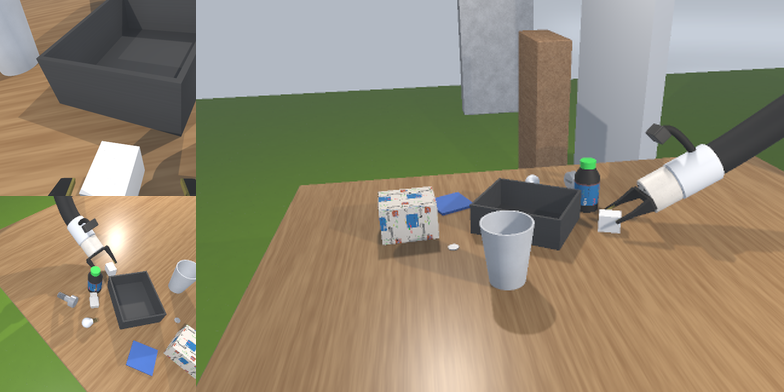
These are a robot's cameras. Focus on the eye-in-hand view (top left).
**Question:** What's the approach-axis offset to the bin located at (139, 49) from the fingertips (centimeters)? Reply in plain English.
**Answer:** The along-axis distance from the fingertips to the bin located at (139, 49) works out to 17.1cm.

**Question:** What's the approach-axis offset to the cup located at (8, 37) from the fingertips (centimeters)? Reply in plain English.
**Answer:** The along-axis distance from the fingertips to the cup located at (8, 37) works out to 14.9cm.

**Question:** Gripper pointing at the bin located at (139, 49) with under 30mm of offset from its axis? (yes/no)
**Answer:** no

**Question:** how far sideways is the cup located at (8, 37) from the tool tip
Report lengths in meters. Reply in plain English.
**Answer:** The arm's lateral step to align the jaws with the cup located at (8, 37) is 0.138m left.

